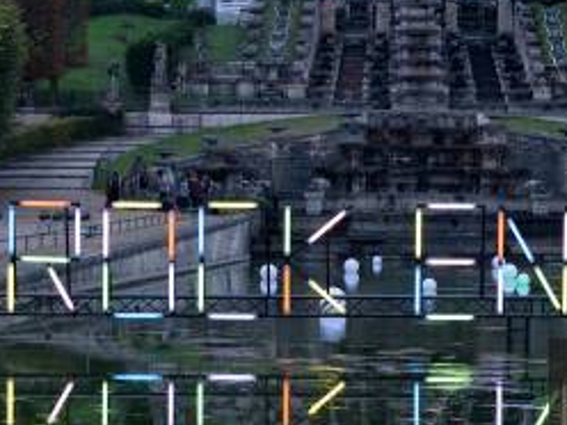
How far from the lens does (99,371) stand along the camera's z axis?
34.7m

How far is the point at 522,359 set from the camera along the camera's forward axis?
119 ft

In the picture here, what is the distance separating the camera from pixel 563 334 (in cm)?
4178

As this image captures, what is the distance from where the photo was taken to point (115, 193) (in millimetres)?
74141

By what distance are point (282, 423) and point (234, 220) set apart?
142ft

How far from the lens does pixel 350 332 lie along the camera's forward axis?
42.1 meters

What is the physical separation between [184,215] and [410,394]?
4157cm

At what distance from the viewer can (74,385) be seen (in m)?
32.6

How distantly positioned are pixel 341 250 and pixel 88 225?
20.0m

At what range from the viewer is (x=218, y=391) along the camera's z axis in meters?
31.5

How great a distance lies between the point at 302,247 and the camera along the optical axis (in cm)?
7793

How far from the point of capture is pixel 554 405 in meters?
30.1

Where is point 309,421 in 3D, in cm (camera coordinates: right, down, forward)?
(35, 281, 2821)

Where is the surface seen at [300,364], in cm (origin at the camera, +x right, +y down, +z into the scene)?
(29, 257, 3555)

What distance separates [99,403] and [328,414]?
3.54 m

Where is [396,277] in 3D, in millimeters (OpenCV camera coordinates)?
(3312, 1909, 61484)

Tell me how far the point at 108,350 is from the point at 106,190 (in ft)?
126
